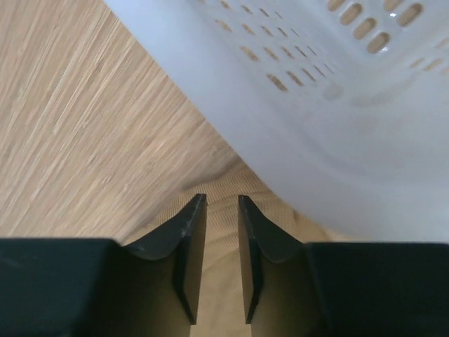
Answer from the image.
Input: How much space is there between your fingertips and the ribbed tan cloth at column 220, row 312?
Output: 112 mm
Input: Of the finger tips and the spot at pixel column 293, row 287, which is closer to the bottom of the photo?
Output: the spot at pixel column 293, row 287
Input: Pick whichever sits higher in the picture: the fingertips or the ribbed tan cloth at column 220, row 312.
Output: the fingertips
